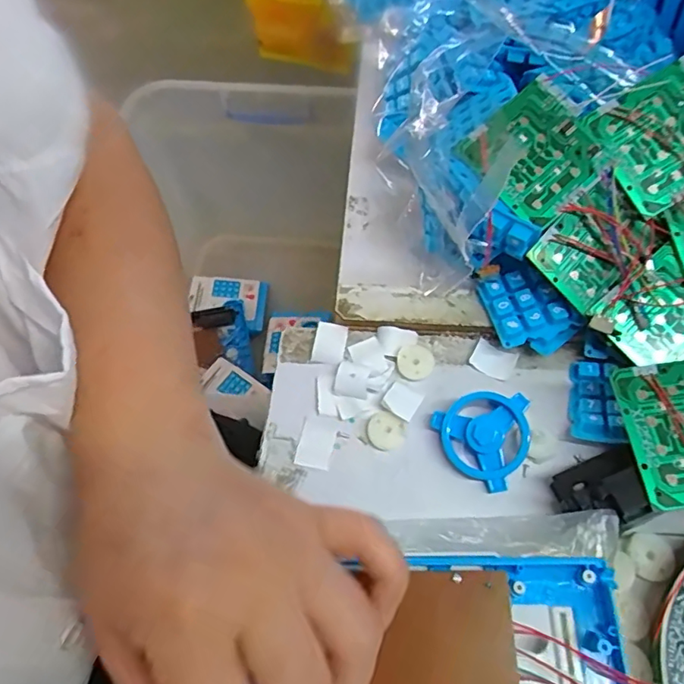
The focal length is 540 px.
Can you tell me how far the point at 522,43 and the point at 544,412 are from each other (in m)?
0.246

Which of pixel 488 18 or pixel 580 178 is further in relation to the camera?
pixel 488 18

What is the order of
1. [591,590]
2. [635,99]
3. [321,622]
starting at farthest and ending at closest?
1. [635,99]
2. [591,590]
3. [321,622]

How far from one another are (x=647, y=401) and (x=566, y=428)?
0.052m

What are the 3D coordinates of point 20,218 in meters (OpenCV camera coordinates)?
(-0.153, -0.059, 0.259)

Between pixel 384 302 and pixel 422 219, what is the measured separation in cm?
6.0

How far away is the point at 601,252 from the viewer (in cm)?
30.9

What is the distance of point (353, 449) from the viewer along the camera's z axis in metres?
0.321

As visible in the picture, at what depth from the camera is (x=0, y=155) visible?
24.8cm

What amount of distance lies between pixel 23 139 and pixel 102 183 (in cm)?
4.5

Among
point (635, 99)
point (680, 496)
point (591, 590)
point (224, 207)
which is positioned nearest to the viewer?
point (591, 590)

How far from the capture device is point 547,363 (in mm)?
341

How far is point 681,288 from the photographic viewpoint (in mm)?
303

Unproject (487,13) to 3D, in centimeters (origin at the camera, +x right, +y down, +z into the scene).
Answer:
(10.2, -22.9, 36.0)

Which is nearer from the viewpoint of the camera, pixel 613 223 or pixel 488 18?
pixel 613 223

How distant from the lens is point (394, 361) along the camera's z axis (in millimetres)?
341

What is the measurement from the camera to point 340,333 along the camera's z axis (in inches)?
13.96

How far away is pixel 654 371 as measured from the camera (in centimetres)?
28.2

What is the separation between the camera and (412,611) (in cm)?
23.3

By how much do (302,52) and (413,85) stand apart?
1.157m

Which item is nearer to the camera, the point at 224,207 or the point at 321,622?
the point at 321,622

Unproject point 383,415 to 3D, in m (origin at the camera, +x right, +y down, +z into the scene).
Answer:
(0.025, 0.043, 0.319)

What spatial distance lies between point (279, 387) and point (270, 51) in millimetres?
1533
